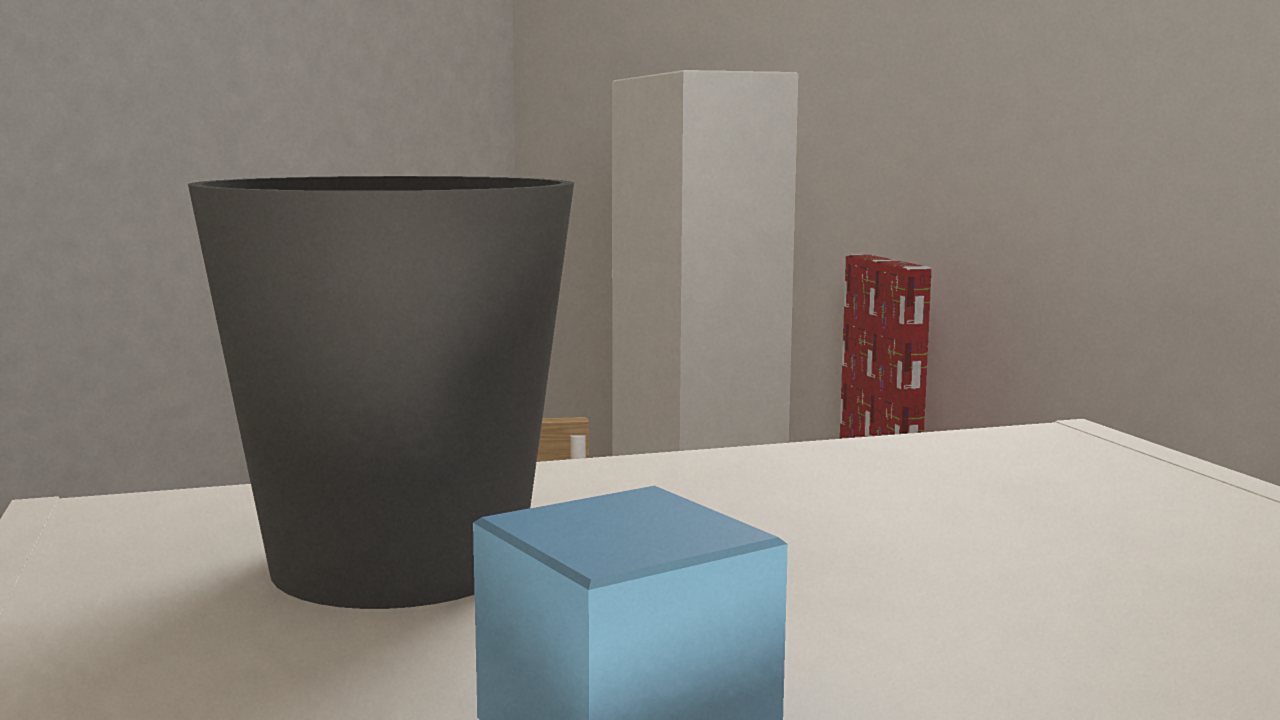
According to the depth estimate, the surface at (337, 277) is 26 centimetres from the camera.
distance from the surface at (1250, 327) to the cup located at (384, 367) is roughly 313 centimetres
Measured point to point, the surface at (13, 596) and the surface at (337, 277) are 12 centimetres apart.
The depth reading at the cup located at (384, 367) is 27 centimetres.
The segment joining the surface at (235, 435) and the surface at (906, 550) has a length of 348 centimetres.
